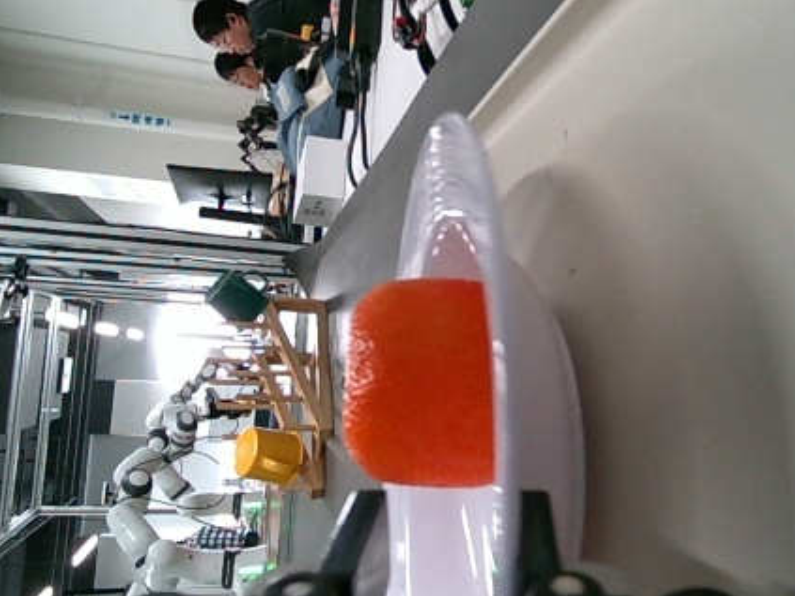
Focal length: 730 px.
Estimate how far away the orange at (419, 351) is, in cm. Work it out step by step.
Real size ≈ 5.4 cm
Edges: (419, 279), (419, 484)
Size in the image = 484 − 279 = 205 px
Depth = focal length × real size / size in the image = 730 × 5.4 / 205 = 19.2 cm
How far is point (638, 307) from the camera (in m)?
0.184
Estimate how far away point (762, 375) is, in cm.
13.7
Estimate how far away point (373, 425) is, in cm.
18.2
